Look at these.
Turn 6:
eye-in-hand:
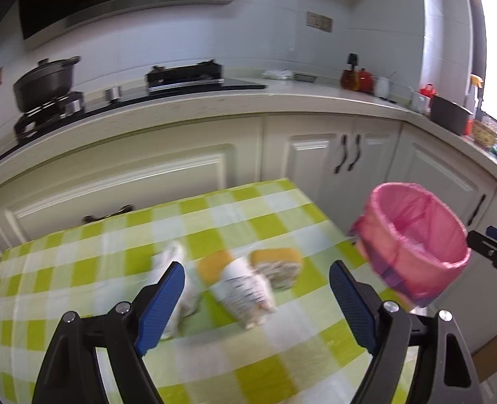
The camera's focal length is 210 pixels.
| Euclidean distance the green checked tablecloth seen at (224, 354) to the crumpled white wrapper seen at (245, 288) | 95 millimeters |
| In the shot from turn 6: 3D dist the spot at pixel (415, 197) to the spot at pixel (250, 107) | 405 millimeters |
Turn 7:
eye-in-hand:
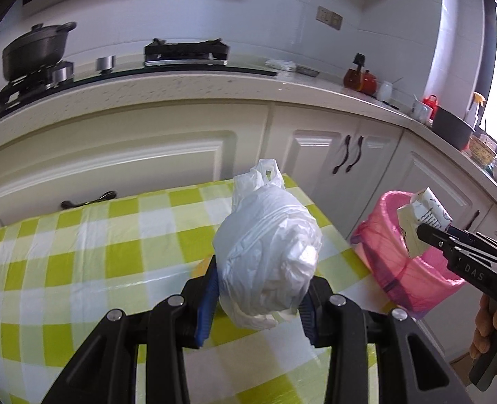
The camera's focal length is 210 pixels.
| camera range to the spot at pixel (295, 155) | 491 millimeters |
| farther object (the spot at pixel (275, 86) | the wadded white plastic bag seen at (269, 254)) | the spot at pixel (275, 86) |
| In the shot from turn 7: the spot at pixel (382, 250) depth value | 277 millimeters |
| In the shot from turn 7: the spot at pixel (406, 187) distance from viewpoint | 657 millimeters |
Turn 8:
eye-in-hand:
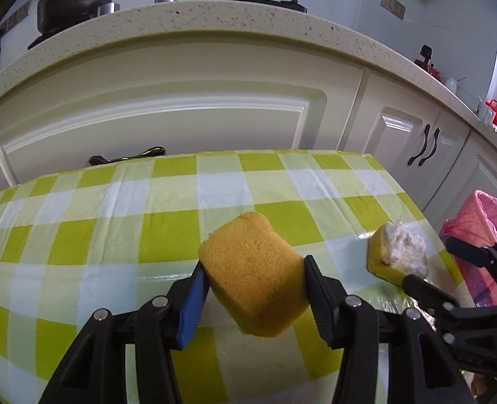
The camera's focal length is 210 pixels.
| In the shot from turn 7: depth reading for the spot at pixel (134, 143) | 314 millimeters |
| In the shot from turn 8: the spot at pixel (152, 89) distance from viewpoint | 225 millimeters |
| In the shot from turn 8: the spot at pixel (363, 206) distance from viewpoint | 237 millimeters |
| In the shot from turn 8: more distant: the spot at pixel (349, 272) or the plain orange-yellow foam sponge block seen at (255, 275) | the spot at pixel (349, 272) |
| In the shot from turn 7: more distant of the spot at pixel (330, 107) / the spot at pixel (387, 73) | the spot at pixel (387, 73) |
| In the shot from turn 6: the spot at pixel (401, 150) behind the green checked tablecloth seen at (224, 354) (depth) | 462 millimeters |
